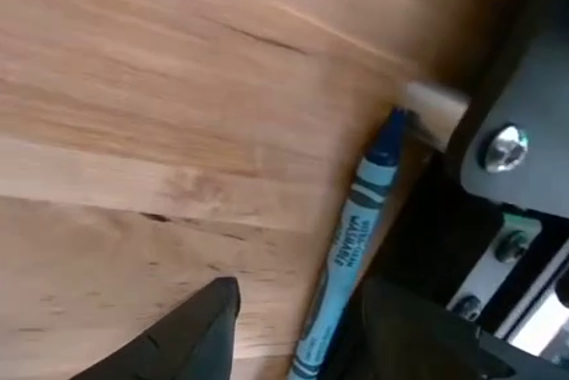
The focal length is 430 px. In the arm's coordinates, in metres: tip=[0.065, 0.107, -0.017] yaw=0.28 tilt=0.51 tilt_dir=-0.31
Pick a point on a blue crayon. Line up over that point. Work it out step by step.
Blue crayon: pixel (352, 252)
Spot straight below the gripper: (291, 276)
Error right in the image ≈ 0.015 m
Error up in the image ≈ 0.006 m
Image right, in the arm's axes = (cos(yaw), sin(yaw)) = (cos(0.28), sin(0.28)) = (0.961, 0.276)
Image up, in the arm's axes = (-sin(yaw), cos(yaw)) = (-0.276, 0.961)
Move = error right × image right + error up × image up = 0.015 × (0.961, 0.276) + 0.006 × (-0.276, 0.961) = (0.013, 0.010) m
New position = tip + move = (0.065, 0.107) + (0.013, 0.010) = (0.078, 0.117) m
Distance to move = √(0.013² + 0.010²) = 0.016 m
Already lined up (within 0.02 m)? 0.016 < 0.02, so yes
